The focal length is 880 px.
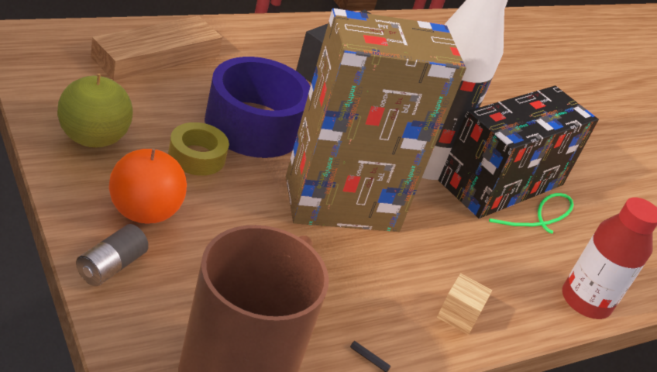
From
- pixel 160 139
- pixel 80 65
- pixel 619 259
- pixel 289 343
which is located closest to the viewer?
pixel 289 343

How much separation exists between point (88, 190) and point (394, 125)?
0.257m

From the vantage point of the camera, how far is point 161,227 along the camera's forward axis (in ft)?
2.345

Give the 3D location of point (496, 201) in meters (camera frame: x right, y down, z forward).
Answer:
(0.156, 0.014, 0.821)

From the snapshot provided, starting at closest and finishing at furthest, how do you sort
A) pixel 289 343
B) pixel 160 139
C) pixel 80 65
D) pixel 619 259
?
pixel 289 343 → pixel 619 259 → pixel 160 139 → pixel 80 65

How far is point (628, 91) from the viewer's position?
108.9 centimetres

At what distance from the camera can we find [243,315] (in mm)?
525

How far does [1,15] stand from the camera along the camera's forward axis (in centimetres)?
208.5

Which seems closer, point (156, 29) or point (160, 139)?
point (160, 139)

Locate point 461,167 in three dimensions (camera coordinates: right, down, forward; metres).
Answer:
(0.124, -0.017, 0.824)

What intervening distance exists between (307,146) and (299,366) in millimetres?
206

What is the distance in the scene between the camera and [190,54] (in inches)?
35.28

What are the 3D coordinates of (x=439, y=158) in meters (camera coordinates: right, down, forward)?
(0.105, -0.026, 0.836)

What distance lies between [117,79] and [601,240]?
0.469 metres

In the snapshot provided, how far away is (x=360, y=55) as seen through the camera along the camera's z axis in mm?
651

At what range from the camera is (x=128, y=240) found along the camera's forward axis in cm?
66.1

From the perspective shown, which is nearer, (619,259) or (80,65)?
(619,259)

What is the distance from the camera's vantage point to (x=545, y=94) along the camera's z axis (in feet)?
2.805

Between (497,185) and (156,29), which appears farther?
(156,29)

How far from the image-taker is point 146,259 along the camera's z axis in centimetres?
68.5

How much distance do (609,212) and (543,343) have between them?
0.219 m

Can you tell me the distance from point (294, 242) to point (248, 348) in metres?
0.081

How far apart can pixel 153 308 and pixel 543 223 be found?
0.386 metres
